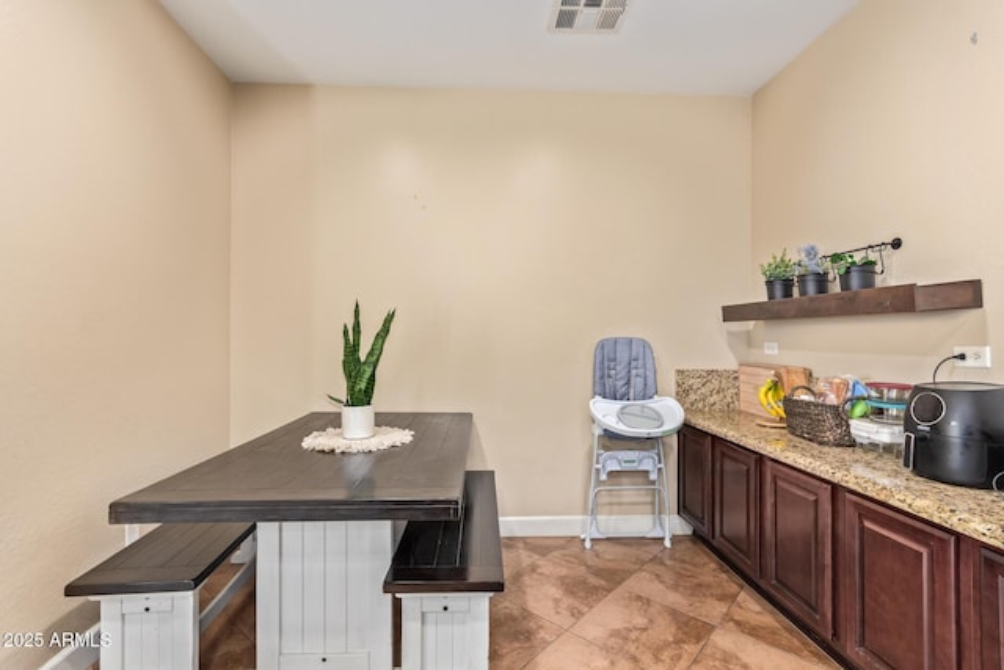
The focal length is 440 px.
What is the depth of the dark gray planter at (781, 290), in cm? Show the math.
Endpoints: (765, 288), (794, 288)
Actual size ≈ 17.0 cm
Apparent size = 794 - 765 = 29 px
Distance from the camera = focal length × actual size / apparent size = 440 × 17.0 / 29 = 257.9 cm
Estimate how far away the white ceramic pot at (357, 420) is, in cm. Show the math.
Endpoints: (357, 406), (357, 440)
Actual size ≈ 15.3 cm
Apparent size = 440 - 406 = 34 px
Distance from the camera = focal length × actual size / apparent size = 440 × 15.3 / 34 = 198.0 cm
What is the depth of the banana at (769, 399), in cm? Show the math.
Endpoints: (775, 377), (778, 420)
Actual size ≈ 25.1 cm
Apparent size = √((778 - 775)² + (420 - 377)²) = 43 px
Distance from the camera = focal length × actual size / apparent size = 440 × 25.1 / 43 = 256.8 cm
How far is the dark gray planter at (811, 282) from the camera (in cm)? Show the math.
Endpoints: (797, 283), (828, 283)
Actual size ≈ 17.0 cm
Apparent size = 828 - 797 = 31 px
Distance from the camera = focal length × actual size / apparent size = 440 × 17.0 / 31 = 241.3 cm
